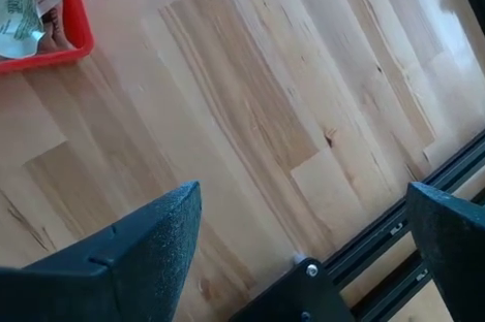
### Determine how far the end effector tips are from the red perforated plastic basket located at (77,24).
Measured from the fingertips, the red perforated plastic basket is 20.8 cm away.

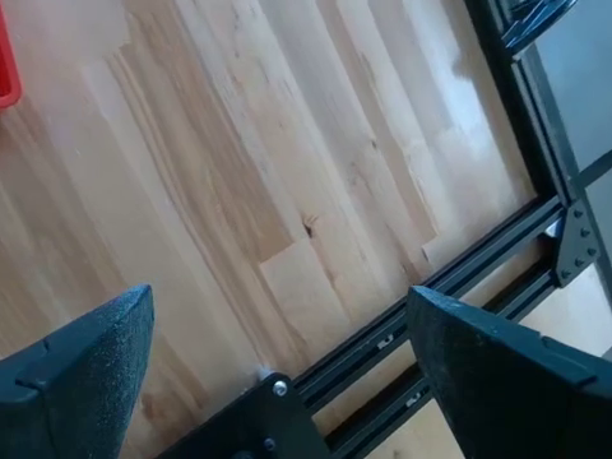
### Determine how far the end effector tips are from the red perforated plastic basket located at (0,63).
Measured from the fingertips, the red perforated plastic basket is 20.8 cm away.

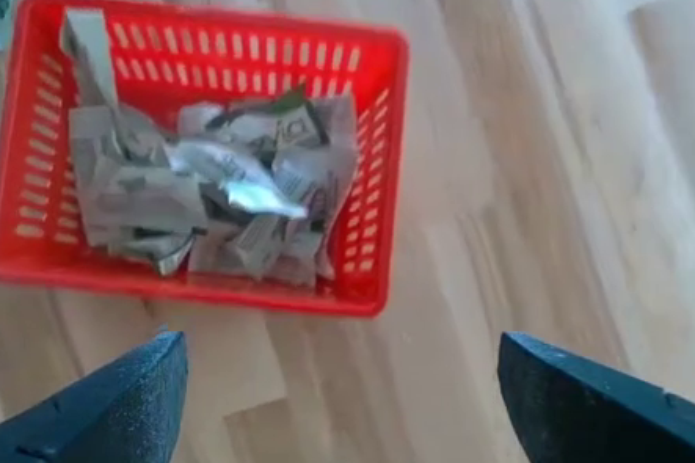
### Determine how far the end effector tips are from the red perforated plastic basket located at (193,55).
Measured from the fingertips, the red perforated plastic basket is 16.8 cm away.

